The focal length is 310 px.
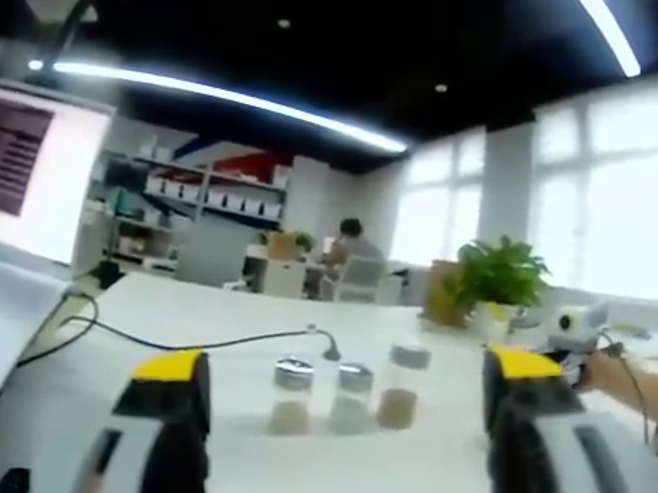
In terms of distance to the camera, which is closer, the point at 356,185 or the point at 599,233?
the point at 599,233

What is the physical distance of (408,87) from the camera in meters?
2.88

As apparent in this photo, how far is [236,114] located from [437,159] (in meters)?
3.41

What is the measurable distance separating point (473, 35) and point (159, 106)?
4.95 meters

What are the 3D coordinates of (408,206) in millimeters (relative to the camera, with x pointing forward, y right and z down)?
(4285, 1160, -586)

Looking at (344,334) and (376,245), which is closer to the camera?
(344,334)

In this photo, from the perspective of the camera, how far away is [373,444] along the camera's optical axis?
0.32m

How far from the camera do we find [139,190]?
3.17 metres

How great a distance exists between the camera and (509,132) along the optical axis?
2.65 m

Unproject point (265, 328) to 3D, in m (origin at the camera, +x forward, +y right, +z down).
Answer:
(0.739, -0.163, 0.210)

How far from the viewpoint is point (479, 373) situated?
0.59 metres

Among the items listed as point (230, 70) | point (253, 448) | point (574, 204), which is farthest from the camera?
point (230, 70)

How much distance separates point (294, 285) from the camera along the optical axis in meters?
3.02

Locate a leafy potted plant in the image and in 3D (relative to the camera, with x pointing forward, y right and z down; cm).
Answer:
(496, 276), at (91.4, 56.7, 11.3)

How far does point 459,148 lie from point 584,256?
2165mm

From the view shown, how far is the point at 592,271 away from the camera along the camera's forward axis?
1695 mm

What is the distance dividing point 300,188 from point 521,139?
3.80 metres

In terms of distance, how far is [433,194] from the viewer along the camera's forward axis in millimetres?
3792
